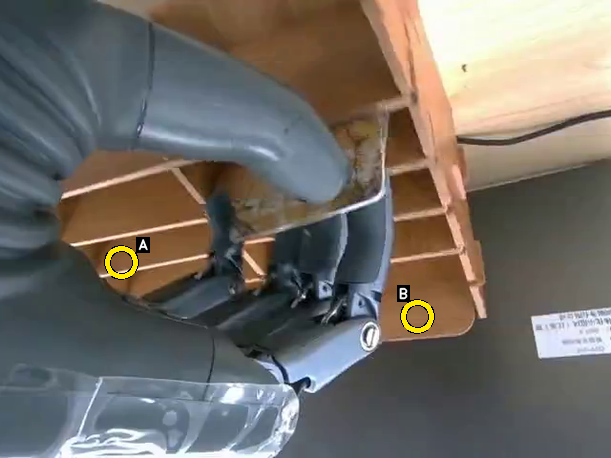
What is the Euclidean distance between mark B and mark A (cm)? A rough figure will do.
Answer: 20
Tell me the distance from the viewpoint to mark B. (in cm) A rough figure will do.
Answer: 27
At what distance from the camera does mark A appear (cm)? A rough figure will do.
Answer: 27
